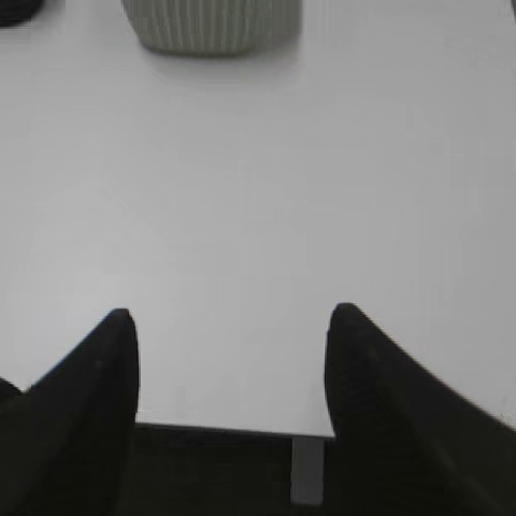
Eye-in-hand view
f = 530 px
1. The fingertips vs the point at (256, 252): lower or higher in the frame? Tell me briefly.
In the frame, the fingertips appear lower than the point at (256, 252).
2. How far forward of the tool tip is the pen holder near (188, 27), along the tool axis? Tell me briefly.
Approx. 40.1 cm.
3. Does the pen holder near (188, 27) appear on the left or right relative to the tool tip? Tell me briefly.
Left, judging by the image.
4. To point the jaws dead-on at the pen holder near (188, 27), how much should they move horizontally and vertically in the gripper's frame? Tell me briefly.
Move 3.3 cm left and 4.9 cm up.
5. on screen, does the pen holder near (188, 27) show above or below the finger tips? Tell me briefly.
In the photo, the pen holder near (188, 27) is above the finger tips.
